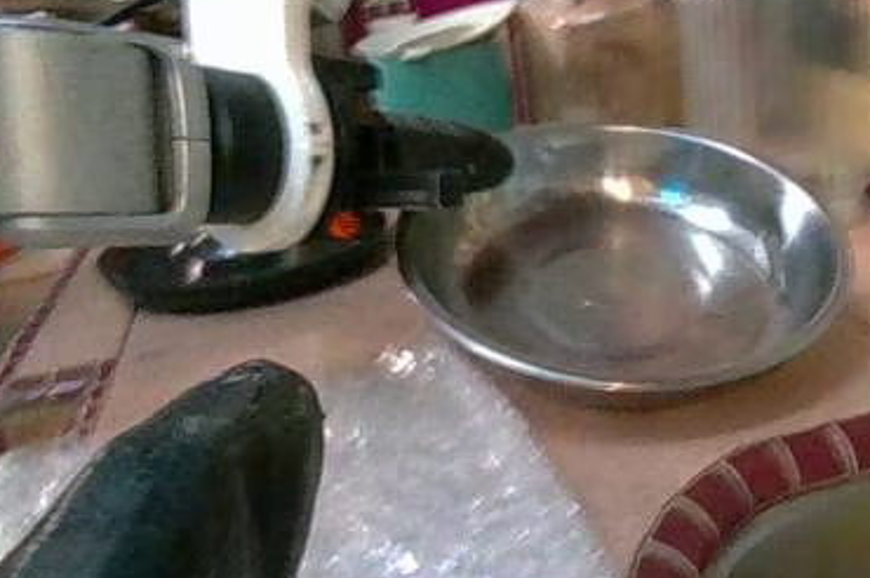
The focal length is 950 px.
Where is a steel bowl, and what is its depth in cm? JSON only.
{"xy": [643, 266], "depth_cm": 38.2}
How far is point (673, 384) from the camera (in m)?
0.286
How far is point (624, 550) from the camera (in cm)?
24.5
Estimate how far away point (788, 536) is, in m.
0.274
